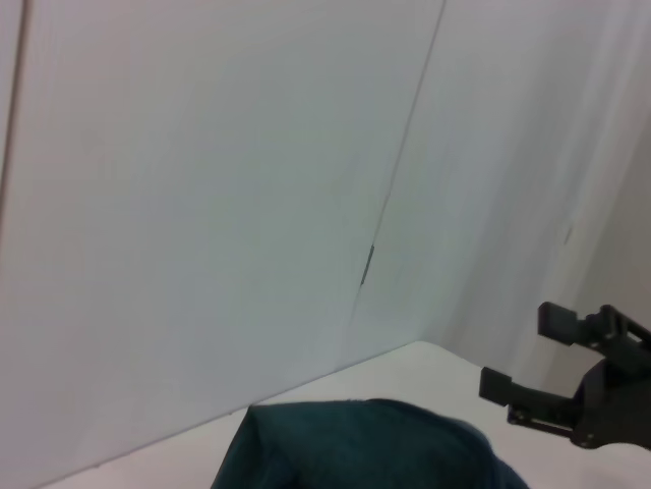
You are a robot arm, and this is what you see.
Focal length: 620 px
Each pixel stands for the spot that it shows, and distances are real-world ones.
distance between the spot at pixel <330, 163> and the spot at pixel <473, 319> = 52.6 centimeters
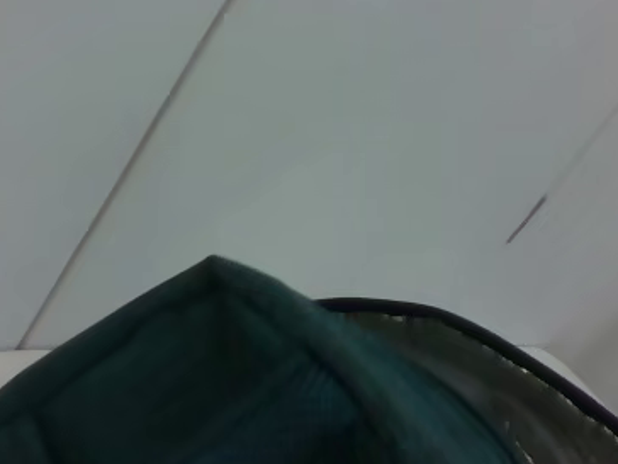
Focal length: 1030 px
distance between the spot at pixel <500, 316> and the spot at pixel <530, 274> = 4.6 centimeters
